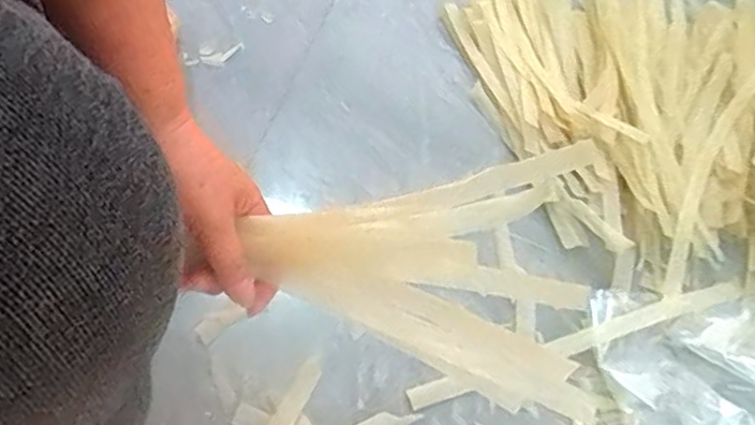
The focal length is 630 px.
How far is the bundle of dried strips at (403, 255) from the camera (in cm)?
40.3
